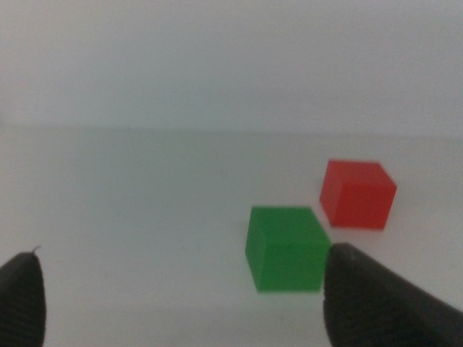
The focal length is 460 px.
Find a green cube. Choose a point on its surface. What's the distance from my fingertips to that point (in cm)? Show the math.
Where the fingertips would meet: at (188, 277), depth ≈ 11.9 cm
Green cube: at (285, 247), depth ≈ 34.3 cm
Forward = object depth − fingertip depth = 34.3 − 11.9 = 22.4 cm
Right of the fingertips ≈ 7.9 cm
Down from the fingertips ≈ 3.2 cm
Straight-line distance = √(forward² + right² + down²) = √(22.4² + 7.9² + 3.2²) = 24.0 cm
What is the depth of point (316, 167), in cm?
56.5
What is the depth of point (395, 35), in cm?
59.2
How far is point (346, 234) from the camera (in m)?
0.442
